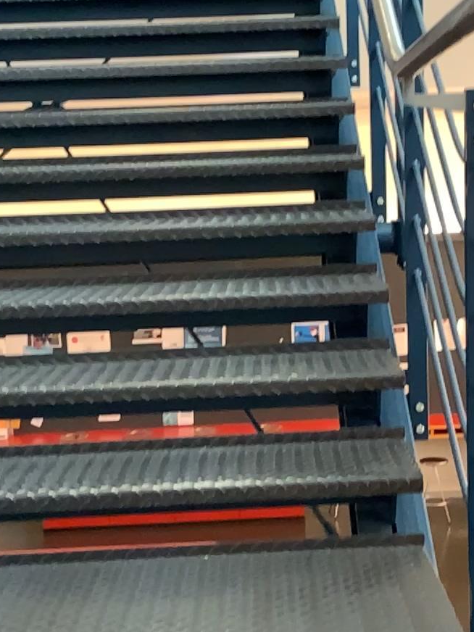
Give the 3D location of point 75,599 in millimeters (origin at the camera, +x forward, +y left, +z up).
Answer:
(2237, 312, -549)

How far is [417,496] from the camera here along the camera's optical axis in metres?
2.44

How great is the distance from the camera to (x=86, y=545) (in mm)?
2493

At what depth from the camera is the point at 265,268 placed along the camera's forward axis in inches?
128

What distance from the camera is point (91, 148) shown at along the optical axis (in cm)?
382

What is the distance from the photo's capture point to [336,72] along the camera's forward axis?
158 inches

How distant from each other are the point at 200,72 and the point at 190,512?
215 centimetres

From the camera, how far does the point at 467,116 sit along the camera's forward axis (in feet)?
6.70

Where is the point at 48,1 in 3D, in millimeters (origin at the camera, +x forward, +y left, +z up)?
(4751, 750, 1252)

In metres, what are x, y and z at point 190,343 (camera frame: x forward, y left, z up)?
(2.99, 0.12, -0.07)

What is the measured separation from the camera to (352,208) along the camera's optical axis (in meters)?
3.49

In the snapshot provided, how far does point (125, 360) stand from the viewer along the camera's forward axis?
115 inches

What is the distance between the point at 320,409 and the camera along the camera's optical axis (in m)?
2.83
